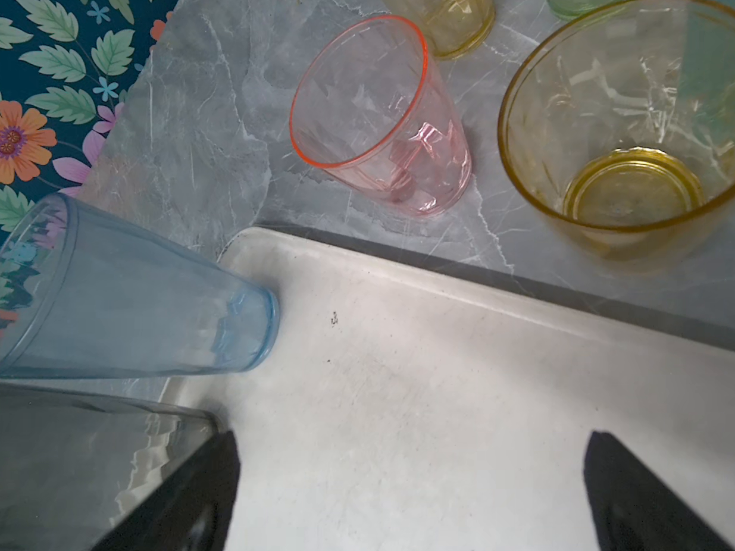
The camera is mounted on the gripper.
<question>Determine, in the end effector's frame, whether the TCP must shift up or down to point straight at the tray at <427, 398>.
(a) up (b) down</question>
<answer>b</answer>
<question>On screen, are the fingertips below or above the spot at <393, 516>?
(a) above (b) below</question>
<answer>a</answer>
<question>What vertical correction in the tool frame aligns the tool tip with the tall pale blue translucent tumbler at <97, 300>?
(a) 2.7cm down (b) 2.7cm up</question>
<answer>a</answer>
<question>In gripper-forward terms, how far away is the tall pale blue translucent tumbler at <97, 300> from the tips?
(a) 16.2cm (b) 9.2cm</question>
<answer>b</answer>
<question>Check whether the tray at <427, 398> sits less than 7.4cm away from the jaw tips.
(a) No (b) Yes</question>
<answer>a</answer>
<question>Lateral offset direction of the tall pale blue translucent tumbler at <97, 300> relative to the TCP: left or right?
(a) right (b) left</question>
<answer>b</answer>
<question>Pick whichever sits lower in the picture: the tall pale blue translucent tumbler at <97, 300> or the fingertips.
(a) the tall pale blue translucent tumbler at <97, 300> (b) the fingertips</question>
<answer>b</answer>
